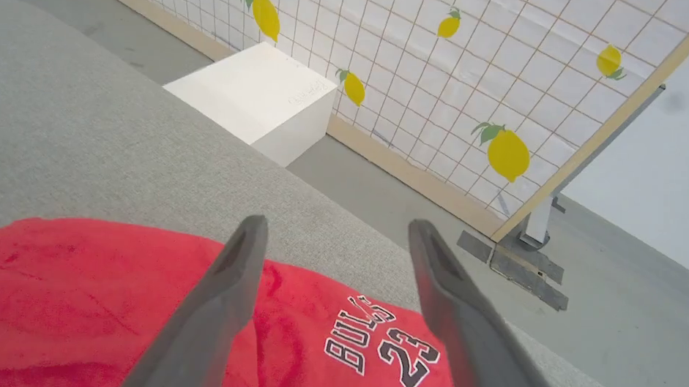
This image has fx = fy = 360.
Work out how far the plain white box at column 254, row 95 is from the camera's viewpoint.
71.8 centimeters

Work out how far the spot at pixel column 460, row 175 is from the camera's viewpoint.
76.7 centimeters

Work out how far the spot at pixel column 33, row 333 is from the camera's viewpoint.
15.7 centimeters

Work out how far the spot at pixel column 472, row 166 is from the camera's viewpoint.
74.2 centimeters

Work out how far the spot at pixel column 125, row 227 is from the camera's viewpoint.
21.5 centimeters

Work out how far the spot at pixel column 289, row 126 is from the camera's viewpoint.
72.2 centimeters

